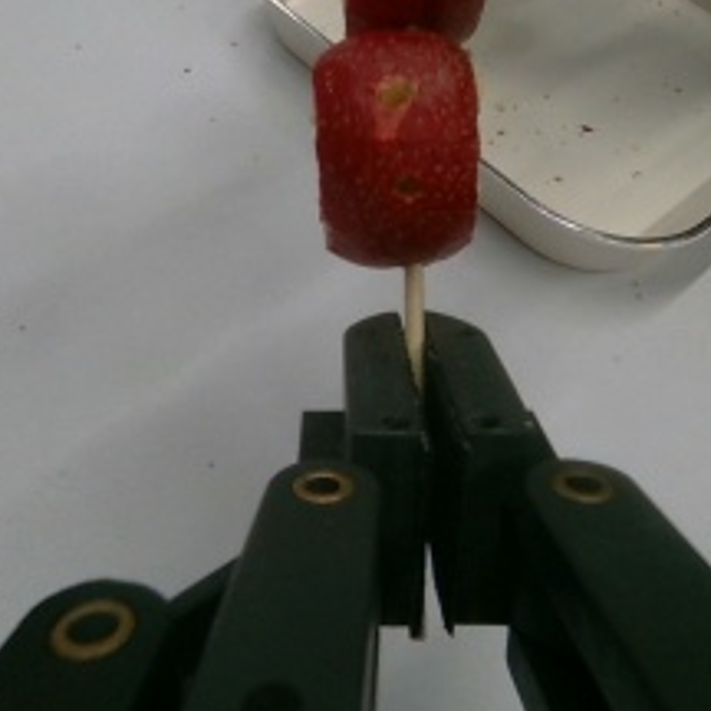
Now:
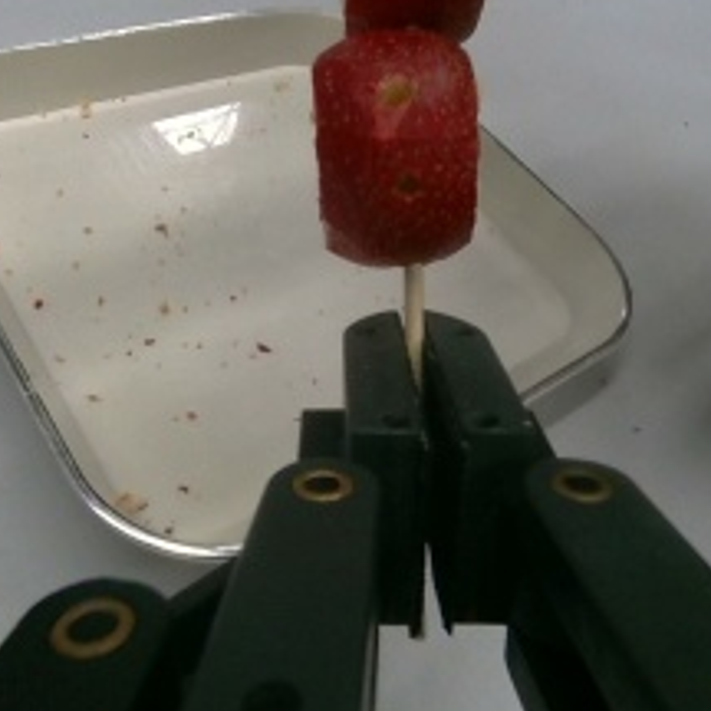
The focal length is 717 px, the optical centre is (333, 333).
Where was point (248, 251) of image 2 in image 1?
[538, 62]
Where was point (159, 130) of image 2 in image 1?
out of view
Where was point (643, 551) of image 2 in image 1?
on the gripper
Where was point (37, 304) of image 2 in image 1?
hidden
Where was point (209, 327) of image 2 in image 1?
[537, 119]
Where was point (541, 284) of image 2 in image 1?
out of view
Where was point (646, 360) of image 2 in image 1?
out of view
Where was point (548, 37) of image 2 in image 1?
out of view
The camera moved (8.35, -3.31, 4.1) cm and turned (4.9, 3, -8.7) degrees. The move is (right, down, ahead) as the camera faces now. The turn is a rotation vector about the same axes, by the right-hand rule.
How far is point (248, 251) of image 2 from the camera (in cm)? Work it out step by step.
Match in image 1: (538, 62)
Lens distortion: small
Without the rotation = (538, 62) rotated by (-4.9, -3, 8.7) degrees = (526, 163)
Disparity in x = 526 − 248 = 278 px
Pixels from centre = 526 − 333 = 193 px
Depth = (focal length × move right − pixels from centre × move ahead) / disparity = (717 × 8.35 − 193 × 4.1) / 278 = (5986.95 − 791.3) / 278 = 5195.65 / 278 = 18.7 cm
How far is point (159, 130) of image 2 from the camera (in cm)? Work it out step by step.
Match in image 1: out of view, so can't triangulate
Depth by eye ≈ 20.7 cm
